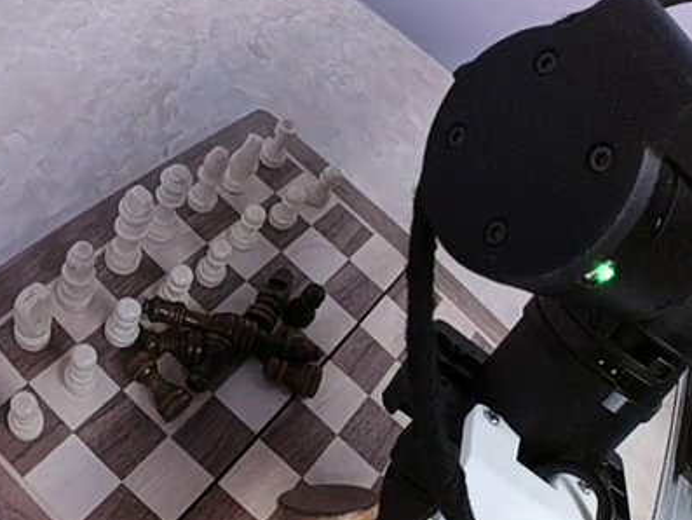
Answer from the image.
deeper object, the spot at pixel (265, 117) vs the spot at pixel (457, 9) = spot at pixel (457, 9)
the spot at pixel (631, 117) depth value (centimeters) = 10.2
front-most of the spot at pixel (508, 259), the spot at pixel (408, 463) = spot at pixel (508, 259)
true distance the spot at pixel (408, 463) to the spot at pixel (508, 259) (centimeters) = 9.9
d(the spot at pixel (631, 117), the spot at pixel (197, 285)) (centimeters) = 24.6
